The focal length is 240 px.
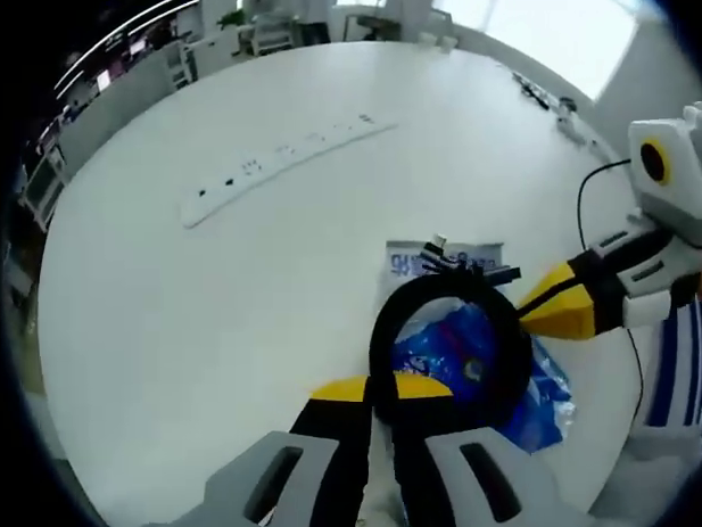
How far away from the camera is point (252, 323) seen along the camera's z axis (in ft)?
0.545

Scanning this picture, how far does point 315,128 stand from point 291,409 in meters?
0.312

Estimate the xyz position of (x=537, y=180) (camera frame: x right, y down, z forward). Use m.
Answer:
(0.287, -0.135, 0.277)

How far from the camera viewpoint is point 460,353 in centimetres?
13.6

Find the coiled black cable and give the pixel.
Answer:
(445, 346)

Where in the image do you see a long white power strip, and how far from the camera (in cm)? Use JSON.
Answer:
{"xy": [287, 157], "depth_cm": 25.0}

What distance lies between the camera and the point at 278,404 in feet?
0.461

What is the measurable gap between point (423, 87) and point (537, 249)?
1.339 feet

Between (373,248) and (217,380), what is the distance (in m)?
0.164

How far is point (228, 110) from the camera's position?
31.7cm

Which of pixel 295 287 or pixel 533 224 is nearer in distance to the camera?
pixel 295 287

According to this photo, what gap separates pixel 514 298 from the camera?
0.184 meters

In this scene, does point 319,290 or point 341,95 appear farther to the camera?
point 341,95

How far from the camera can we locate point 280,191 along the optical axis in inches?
8.86

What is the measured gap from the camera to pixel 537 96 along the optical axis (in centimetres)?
56.9

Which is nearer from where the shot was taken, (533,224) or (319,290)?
(319,290)

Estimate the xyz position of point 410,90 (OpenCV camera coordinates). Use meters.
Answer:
(0.106, -0.341, 0.374)

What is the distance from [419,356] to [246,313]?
0.422 feet

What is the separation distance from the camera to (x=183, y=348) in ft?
0.496

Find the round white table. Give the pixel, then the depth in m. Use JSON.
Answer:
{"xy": [213, 288], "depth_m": 0.176}
